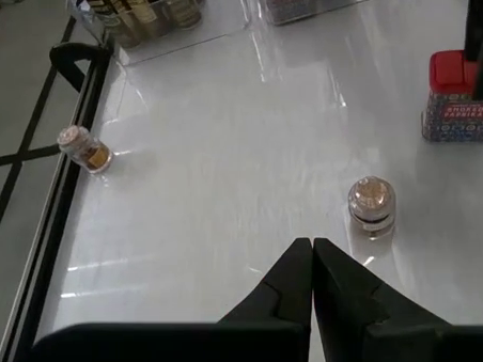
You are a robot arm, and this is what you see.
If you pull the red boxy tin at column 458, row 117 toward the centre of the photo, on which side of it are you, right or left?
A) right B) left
B
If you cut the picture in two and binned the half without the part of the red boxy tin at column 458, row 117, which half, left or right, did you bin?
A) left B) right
A
